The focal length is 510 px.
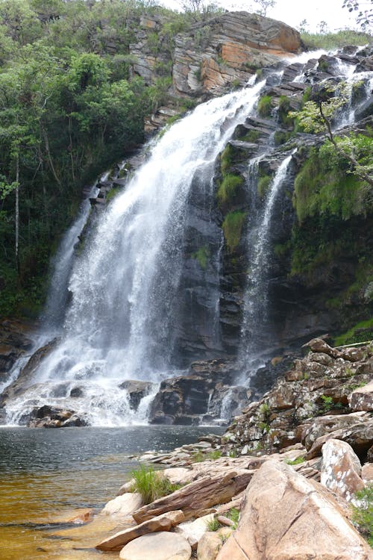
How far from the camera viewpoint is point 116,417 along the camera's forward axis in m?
19.7

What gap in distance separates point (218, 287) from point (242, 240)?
241cm

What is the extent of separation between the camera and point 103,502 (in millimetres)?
7352

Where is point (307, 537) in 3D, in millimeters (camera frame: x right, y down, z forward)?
(804, 1710, 3406)

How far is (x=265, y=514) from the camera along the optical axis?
12.5 ft

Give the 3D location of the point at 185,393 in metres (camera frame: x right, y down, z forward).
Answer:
(-0.04, 4.46, 20.28)

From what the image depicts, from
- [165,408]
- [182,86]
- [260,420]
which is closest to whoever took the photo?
[260,420]

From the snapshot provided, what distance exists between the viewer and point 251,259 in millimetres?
22750

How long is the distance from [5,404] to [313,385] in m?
16.3

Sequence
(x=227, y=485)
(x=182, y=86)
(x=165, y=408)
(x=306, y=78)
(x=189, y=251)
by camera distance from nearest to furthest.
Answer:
1. (x=227, y=485)
2. (x=165, y=408)
3. (x=189, y=251)
4. (x=306, y=78)
5. (x=182, y=86)

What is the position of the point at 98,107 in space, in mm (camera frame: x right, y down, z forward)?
(-5655, -11001, 32844)

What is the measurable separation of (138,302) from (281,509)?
21.9 meters

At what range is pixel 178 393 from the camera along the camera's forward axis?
2014 cm

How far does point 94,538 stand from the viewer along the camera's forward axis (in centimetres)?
569

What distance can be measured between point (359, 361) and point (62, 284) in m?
23.8

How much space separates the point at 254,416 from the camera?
9695mm

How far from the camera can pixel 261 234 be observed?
2261cm

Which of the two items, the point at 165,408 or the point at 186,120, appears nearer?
the point at 165,408

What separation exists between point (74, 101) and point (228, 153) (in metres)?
13.6

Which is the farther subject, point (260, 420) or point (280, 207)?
point (280, 207)

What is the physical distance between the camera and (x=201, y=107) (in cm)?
3397

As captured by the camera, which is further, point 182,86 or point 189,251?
point 182,86

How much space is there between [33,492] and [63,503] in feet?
3.22
